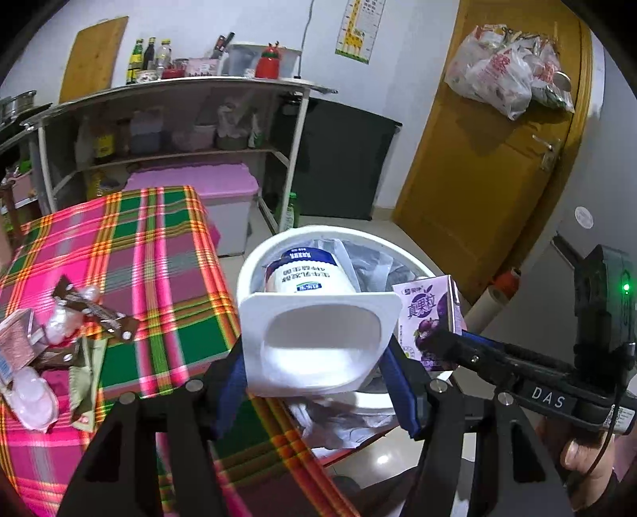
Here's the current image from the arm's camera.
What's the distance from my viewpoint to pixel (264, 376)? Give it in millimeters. 98 millimeters
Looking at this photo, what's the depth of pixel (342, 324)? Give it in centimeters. 10 centimeters
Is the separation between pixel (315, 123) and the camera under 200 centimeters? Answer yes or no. yes
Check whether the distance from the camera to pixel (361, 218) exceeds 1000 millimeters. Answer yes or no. yes
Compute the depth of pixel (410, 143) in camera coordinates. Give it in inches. 50 inches
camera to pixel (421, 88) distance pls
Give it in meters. 1.05 meters
